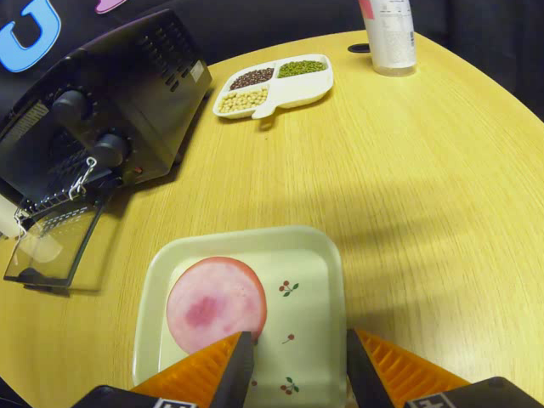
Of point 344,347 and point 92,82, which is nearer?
point 344,347

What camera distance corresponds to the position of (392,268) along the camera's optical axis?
6.17 inches

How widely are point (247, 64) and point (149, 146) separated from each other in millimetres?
331

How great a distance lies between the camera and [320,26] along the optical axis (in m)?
0.58

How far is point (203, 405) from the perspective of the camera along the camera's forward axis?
0.07 metres

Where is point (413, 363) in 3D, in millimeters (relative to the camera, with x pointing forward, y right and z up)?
(87, 58, -76)

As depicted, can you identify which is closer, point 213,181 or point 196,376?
point 196,376

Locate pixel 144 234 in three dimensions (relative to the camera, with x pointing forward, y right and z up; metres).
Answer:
(0.257, -0.128, -0.032)

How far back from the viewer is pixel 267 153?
269 millimetres

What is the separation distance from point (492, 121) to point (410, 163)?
129 mm

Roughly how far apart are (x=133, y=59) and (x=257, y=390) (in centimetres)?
34.5

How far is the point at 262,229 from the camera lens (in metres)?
0.20

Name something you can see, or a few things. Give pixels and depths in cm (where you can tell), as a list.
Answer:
- black toaster oven [116,109]: 21.1 cm
- clear bottle [387,19]
- pale square plate [310,266]: 17.7 cm
- white divided dish [319,88]: 30.5 cm

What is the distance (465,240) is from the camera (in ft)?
0.49

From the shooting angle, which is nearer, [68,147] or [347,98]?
[347,98]

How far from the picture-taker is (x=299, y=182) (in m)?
0.23

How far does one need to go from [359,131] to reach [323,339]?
0.683 feet

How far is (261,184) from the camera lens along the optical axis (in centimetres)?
24.2
